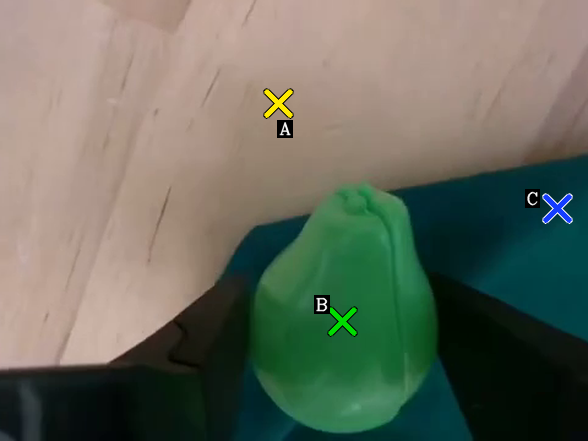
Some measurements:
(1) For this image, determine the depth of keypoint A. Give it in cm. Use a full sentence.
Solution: From the lens, keypoint A is about 11.7 cm away.
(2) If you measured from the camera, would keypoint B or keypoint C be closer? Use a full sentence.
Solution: Of keypoint C and keypoint B, the one nearer the lens is keypoint B.
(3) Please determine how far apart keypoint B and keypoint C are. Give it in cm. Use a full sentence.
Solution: A string stretched from keypoint B to keypoint C would measure 7.8 cm.
